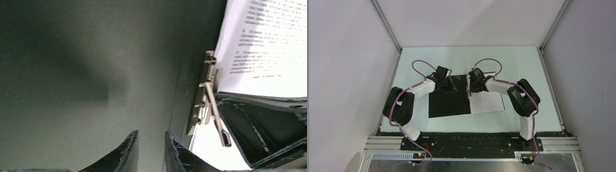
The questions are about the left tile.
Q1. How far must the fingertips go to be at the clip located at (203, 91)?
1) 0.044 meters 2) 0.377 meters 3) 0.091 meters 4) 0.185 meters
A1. 3

